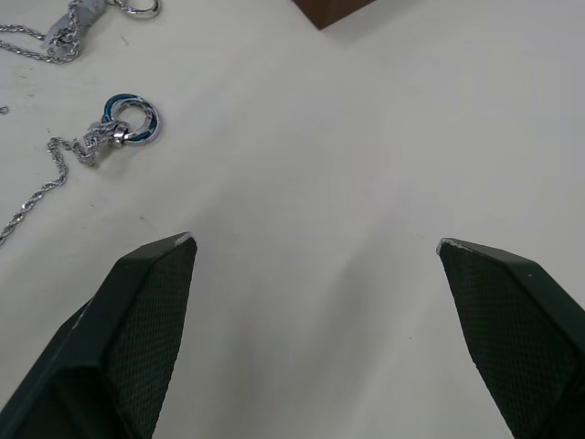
Let me know the depth of the surface at (307,398). 5.0 inches
I'm checking: the surface at (303,299) further than 10 inches from the camera? Reply YES or NO. NO
If I'm looking through this camera, how far away is the surface at (318,229)? 5.8 inches
